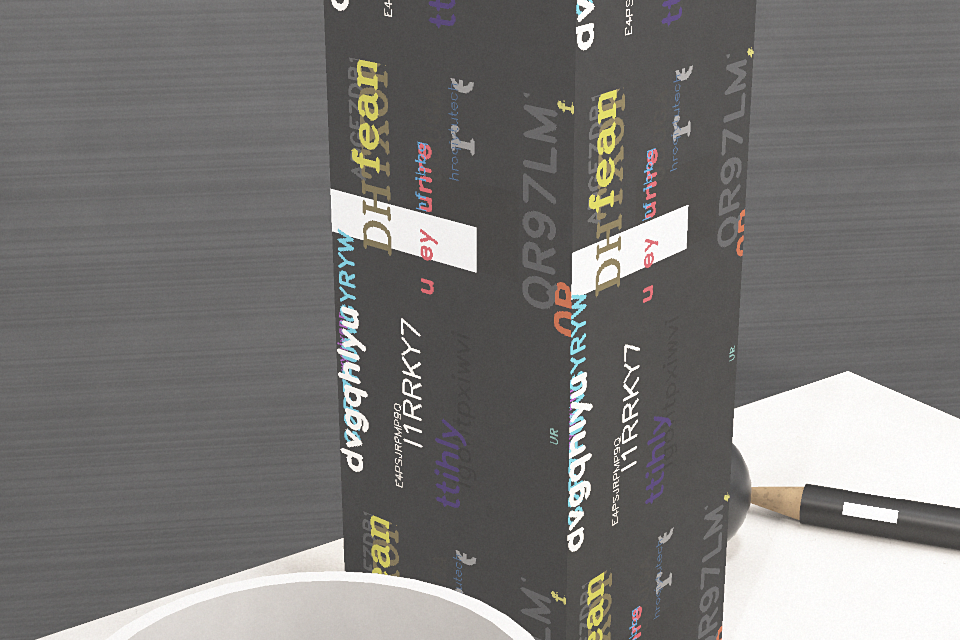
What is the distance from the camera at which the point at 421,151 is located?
0.380 metres

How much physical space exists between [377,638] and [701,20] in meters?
0.161

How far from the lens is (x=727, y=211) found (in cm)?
40.4

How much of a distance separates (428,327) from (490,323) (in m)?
0.019

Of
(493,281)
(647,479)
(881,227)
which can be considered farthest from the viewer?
(881,227)

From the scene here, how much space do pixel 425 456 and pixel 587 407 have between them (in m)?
0.048

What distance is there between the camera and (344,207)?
1.317 feet

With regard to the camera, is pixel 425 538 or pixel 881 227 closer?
pixel 425 538

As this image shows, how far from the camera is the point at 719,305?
1.350 ft

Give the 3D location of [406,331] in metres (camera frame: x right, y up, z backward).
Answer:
(-0.017, -0.003, -0.400)

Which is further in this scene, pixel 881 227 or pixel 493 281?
pixel 881 227

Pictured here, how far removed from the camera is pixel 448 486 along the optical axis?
40.5cm

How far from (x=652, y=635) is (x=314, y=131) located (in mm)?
384

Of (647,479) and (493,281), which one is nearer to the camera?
(493,281)

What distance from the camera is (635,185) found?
37.2cm

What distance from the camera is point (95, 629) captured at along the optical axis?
0.476 meters

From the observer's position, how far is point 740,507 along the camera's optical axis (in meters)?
0.496

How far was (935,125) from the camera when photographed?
790mm

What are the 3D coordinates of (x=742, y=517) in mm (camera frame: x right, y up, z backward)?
(75, -57, -500)

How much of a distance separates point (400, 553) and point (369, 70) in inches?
4.67

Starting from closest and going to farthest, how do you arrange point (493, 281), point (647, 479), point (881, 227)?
point (493, 281), point (647, 479), point (881, 227)

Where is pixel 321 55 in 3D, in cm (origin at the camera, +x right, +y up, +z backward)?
(-6.8, 11.3, -74.3)

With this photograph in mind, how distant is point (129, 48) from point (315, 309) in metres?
0.142
